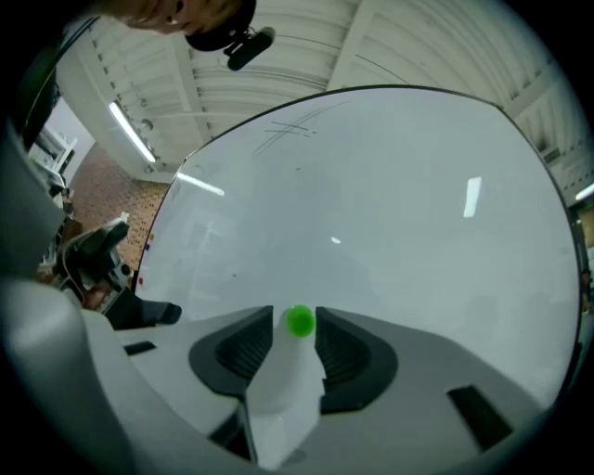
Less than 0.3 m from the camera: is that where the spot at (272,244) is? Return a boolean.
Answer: true
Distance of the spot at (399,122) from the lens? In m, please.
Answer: 0.151 m
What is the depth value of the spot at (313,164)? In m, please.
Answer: 0.182 m
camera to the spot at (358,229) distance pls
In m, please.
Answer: 0.126 m
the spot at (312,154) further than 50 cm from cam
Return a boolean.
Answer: false
